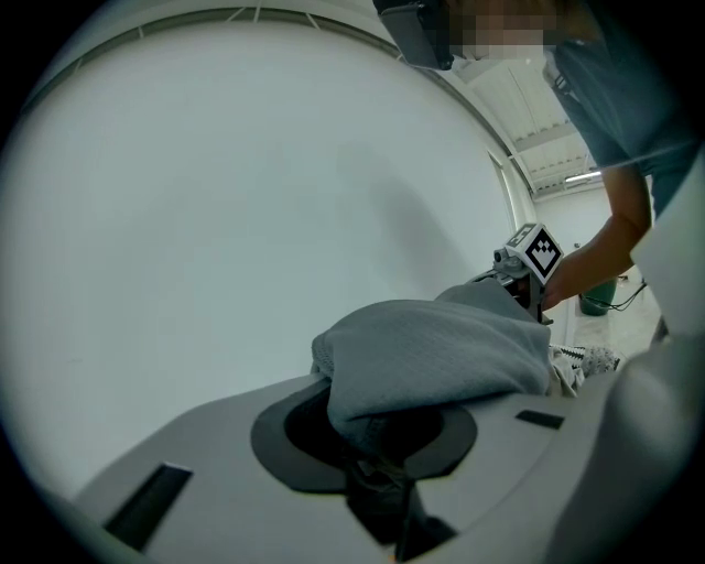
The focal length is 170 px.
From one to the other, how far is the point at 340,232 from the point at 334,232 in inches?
0.74

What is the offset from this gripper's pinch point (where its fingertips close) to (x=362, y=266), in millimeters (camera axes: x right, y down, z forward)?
(15, -105, 350)

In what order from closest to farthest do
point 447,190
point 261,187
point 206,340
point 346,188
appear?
point 206,340
point 261,187
point 346,188
point 447,190

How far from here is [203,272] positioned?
28.5cm

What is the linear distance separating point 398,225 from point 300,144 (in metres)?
0.391

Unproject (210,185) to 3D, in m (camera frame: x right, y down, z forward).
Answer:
(-0.342, -0.236, 0.288)

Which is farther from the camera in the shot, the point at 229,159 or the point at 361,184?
the point at 361,184

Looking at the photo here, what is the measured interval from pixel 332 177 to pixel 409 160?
389mm

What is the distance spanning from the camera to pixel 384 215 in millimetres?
501

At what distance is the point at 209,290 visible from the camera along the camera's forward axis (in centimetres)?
29.1

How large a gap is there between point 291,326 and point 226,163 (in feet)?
1.464

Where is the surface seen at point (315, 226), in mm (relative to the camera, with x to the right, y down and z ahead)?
(-99, -148, 404)

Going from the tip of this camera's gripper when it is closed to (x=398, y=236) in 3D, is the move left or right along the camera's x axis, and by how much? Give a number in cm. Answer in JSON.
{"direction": "right", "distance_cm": 13.3}

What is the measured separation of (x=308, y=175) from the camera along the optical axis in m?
0.398

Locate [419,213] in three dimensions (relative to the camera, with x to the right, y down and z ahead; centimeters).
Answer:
(24.1, -26.8, 57.3)

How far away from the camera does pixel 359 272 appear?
455 millimetres

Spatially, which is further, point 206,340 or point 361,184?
point 361,184

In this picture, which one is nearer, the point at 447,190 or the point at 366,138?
the point at 366,138

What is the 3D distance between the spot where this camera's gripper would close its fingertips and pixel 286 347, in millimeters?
319

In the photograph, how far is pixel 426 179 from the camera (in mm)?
617

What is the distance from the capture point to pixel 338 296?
1.399ft

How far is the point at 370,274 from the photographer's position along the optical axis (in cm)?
47.0

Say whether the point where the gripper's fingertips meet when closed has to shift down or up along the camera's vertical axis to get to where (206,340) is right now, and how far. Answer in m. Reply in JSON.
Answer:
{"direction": "down", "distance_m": 0.071}

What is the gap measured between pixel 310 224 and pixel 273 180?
152mm

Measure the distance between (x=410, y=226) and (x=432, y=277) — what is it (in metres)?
0.201

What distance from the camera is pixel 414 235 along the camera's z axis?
1.818 feet

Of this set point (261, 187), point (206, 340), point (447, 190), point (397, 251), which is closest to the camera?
point (206, 340)
